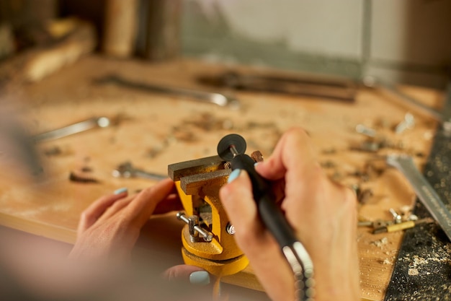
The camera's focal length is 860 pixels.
Measured end to end, the wrench near column 173, row 90 is approximately 198 millimeters.
To fit around the cutting disc near column 229, row 144, the fingers should spread 27 millimeters.
The camera sees the hand tool near column 286, row 85 at a depth of 1236 millimeters.
The longest visible dimension of the hand tool near column 286, row 85 is 226 millimeters.
